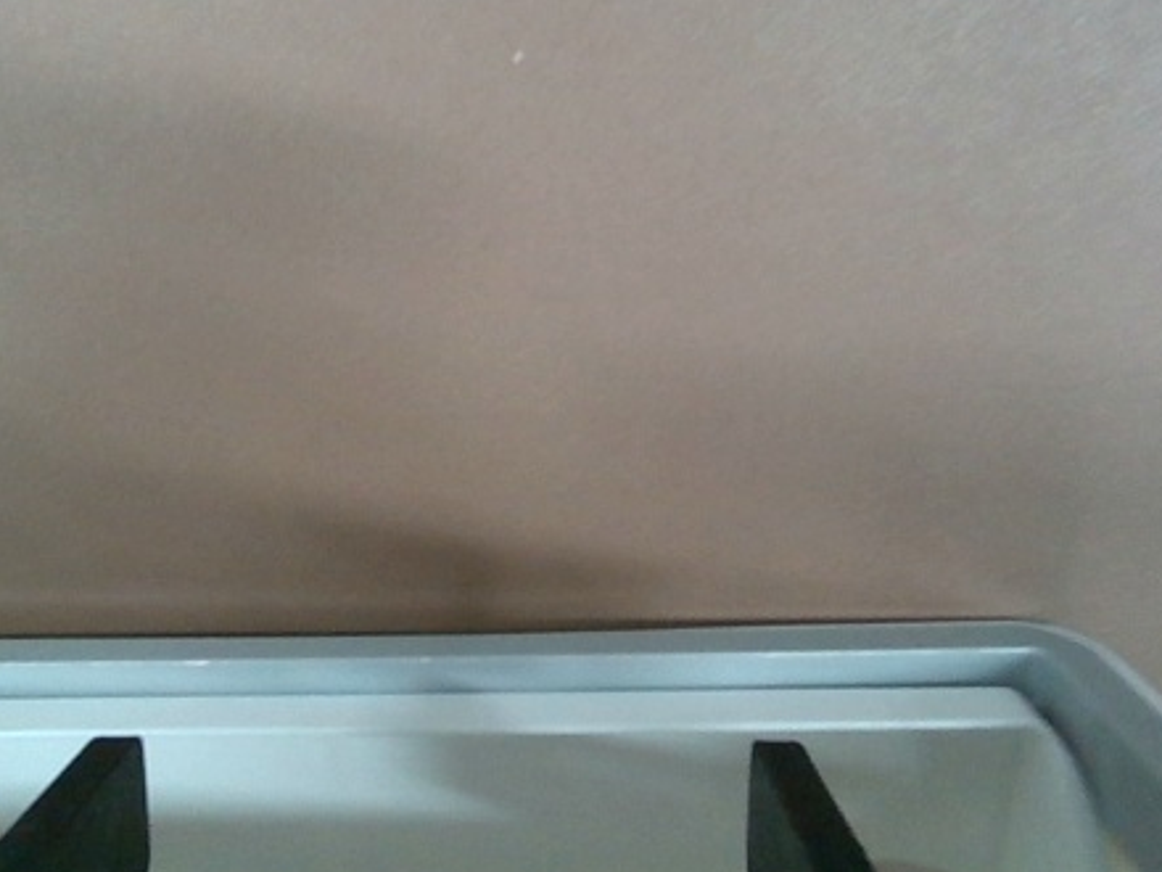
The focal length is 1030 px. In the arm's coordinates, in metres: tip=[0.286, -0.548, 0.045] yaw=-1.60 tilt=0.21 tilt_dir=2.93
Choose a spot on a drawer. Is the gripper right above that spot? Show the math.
Drawer: at (452, 677)
Where the gripper would land: (448, 797)
Gap right in the image ≈ -0.003 m
Gap up in the image ≈ -0.002 m
Image right, in the arm's axes = (cos(yaw), sin(yaw)) = (cos(-1.60), sin(-1.60)) = (-0.029, -1.000)
Image up, in the arm's axes = (-sin(yaw), cos(yaw)) = (1.000, -0.029)
Move = gap right × image right + gap up × image up = -0.003 × (-0.029, -1.000) + (-0.002) × (1.000, -0.029) = (-0.002, 0.003) m
Target = tip + move = (0.286, -0.548) + (-0.002, 0.003) = (0.284, -0.545) m
Length of the move = √((-0.002)² + 0.003²) = 0.004 m
Lined up (within 0.02 m)? 0.004 < 0.02, so yes
